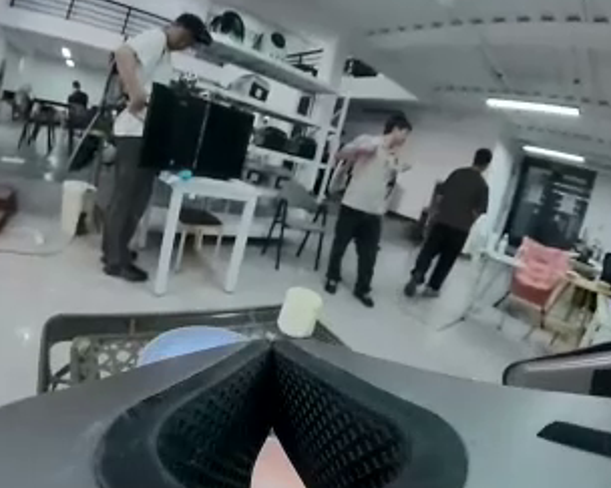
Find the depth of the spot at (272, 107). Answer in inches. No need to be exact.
103 inches
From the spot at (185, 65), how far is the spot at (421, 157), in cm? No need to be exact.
580 centimeters
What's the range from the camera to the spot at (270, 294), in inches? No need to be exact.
89 inches
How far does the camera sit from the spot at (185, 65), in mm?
6097 millimeters
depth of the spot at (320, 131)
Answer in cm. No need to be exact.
341 centimeters
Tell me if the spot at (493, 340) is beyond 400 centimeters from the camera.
No
